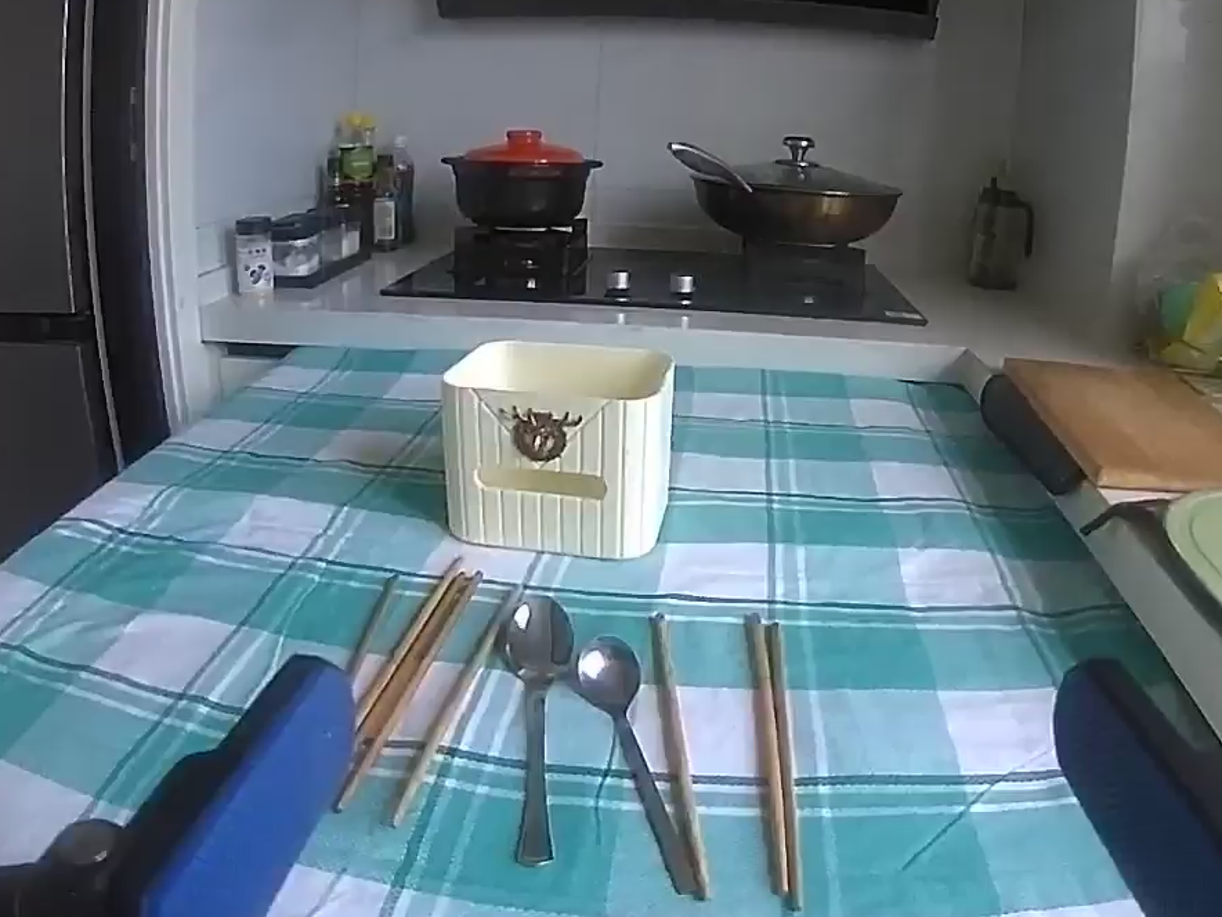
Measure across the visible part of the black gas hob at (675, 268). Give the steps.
True size ≈ 70.5 cm
Endpoints: (444, 256), (889, 281)
Size in pixels = √((889 − 444)² + (281 − 256)²) = 446 px
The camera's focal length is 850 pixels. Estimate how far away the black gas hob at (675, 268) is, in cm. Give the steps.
Depth = focal length × true size / size in pixels = 850 × 70.5 / 446 = 134.4 cm
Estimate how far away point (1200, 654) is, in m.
0.441
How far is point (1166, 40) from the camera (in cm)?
96.3
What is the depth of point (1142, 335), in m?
1.081
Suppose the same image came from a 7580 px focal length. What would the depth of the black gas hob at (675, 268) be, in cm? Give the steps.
Depth = focal length × true size / size in pixels = 7580 × 70.5 / 446 = 1198.2 cm
